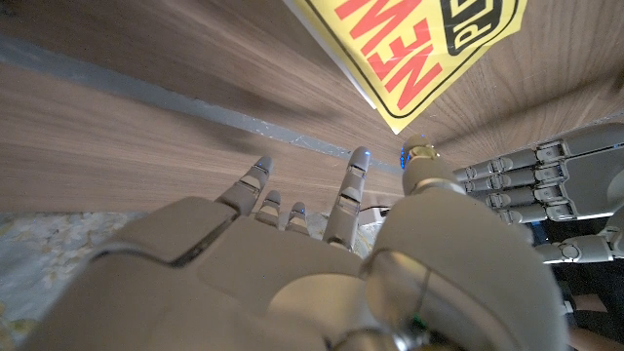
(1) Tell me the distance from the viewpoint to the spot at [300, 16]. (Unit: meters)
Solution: about 0.112 meters
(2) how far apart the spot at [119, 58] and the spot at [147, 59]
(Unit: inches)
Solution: about 0.5 inches
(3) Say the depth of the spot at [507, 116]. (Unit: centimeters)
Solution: about 27.7 centimeters
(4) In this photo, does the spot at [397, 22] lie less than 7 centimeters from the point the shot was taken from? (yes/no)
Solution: no
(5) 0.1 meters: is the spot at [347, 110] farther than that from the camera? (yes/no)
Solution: yes
